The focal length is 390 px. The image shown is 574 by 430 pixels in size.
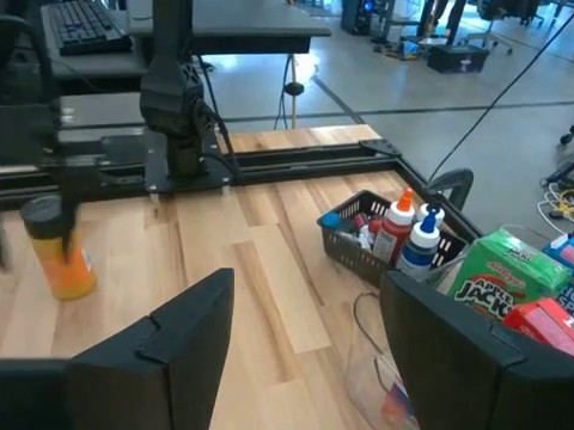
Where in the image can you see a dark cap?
(42, 217)

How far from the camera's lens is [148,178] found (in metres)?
0.57

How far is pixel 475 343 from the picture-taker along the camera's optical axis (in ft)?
0.21

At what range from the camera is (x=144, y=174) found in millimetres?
602

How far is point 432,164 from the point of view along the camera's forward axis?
102.80 inches

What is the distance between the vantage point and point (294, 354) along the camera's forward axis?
39.4cm

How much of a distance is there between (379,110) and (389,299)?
336.8 cm

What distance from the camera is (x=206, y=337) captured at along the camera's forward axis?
78 millimetres

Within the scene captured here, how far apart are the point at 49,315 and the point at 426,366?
0.43 m

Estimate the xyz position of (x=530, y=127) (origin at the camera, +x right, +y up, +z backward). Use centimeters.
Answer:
(200.8, 72.5, -321.9)

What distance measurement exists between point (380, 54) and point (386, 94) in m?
1.32

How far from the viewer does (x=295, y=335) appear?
412mm

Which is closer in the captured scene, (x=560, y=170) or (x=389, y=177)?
(x=389, y=177)

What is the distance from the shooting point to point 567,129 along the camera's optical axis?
3.25 meters

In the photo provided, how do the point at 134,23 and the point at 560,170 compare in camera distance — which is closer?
the point at 134,23

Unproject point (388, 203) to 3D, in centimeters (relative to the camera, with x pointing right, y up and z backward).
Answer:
(13.7, 1.5, -52.9)

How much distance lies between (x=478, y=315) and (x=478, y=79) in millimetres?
4748

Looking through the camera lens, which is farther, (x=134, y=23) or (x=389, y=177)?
(x=134, y=23)
